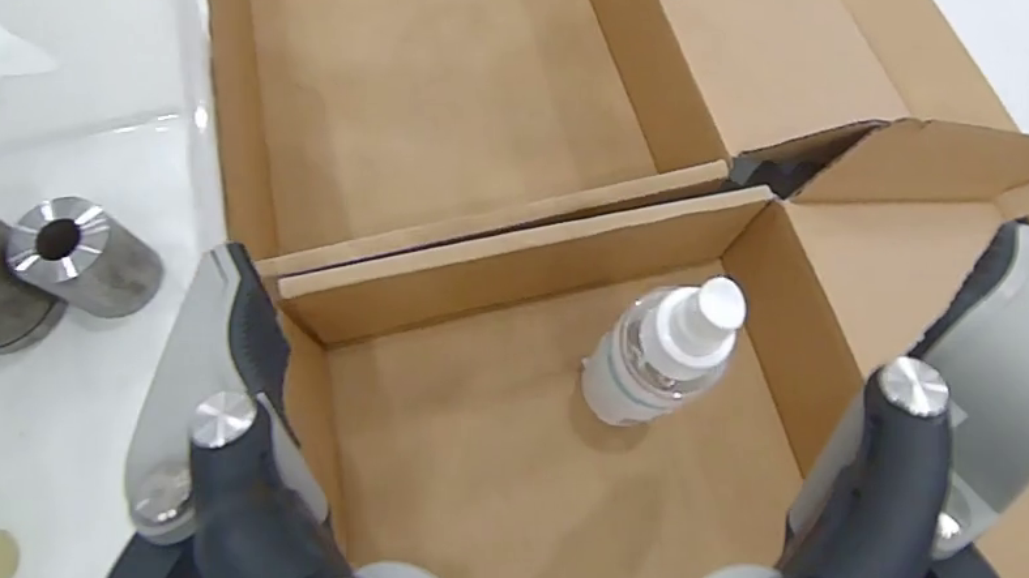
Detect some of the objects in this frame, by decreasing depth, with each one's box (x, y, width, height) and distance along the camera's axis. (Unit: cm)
1. metal cylinder: [7, 196, 156, 122]; 25.3 cm
2. white spray bottle: [581, 277, 165, 148]; 19.4 cm

